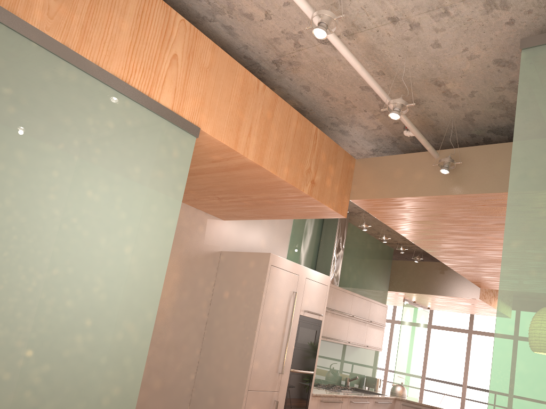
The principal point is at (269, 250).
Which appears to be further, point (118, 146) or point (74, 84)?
point (118, 146)

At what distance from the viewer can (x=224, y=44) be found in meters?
3.33

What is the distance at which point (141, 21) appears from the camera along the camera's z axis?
8.42 feet

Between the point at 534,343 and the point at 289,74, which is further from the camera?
the point at 289,74

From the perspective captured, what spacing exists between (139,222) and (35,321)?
2.40 ft

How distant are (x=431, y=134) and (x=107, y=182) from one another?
2849 mm

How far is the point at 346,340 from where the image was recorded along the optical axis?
6629 mm

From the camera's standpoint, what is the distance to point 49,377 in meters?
2.23

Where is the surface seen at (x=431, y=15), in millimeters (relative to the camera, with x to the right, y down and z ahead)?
(923, -1343, 2687)

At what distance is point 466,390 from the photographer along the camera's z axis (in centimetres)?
1132

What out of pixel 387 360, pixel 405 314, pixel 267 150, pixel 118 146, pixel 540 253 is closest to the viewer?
pixel 540 253

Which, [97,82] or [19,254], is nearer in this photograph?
[19,254]

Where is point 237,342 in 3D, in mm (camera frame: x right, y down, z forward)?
(-331, 941, 4780)

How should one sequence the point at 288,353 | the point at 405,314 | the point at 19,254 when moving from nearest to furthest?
1. the point at 19,254
2. the point at 288,353
3. the point at 405,314

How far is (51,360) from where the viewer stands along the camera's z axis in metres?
2.24

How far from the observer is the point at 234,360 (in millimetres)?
4738

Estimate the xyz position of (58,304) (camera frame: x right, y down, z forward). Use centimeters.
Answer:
(-101, 26, 226)

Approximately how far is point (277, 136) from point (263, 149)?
0.20 meters

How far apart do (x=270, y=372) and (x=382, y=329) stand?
319 centimetres

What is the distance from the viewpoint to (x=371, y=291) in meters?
7.97

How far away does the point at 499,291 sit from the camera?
2.33m

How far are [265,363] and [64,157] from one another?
3.13m

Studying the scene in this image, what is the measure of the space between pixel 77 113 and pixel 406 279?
22.9 feet
